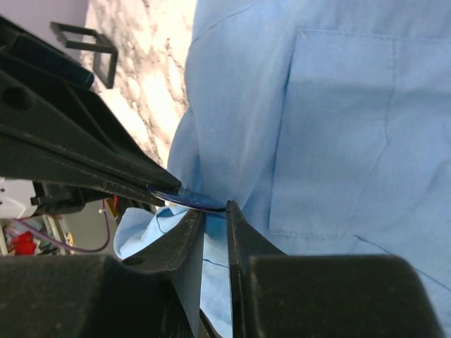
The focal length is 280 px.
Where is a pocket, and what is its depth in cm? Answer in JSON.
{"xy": [332, 137], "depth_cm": 18.9}
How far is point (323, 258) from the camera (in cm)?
3.4
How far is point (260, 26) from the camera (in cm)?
18.2
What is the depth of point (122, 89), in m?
0.459
